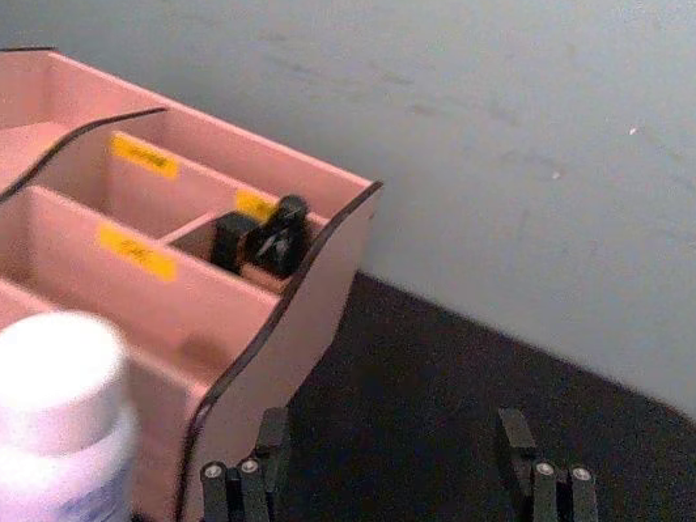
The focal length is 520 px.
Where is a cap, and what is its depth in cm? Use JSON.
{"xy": [54, 374], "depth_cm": 13.9}
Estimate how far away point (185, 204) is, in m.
0.326
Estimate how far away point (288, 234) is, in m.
0.268
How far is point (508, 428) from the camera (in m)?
0.150
